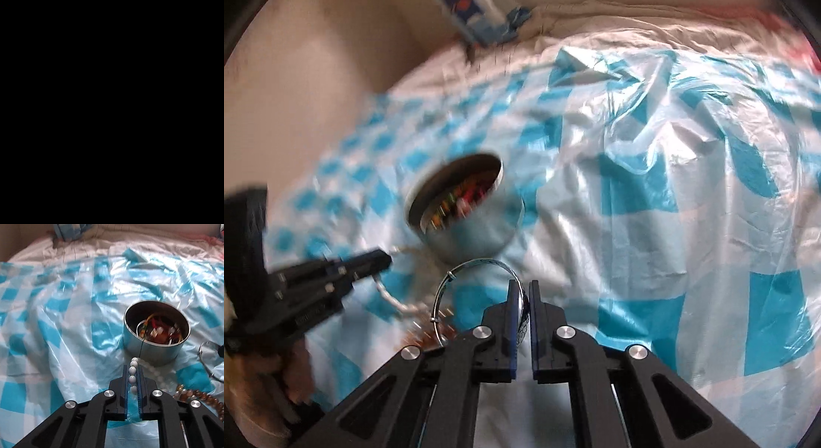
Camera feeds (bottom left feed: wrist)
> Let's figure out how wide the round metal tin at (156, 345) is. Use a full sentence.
The round metal tin at (156, 345) measures 8.7 cm across.
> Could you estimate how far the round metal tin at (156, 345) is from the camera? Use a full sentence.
Relative to the camera, the round metal tin at (156, 345) sits at a depth of 14.6 cm.
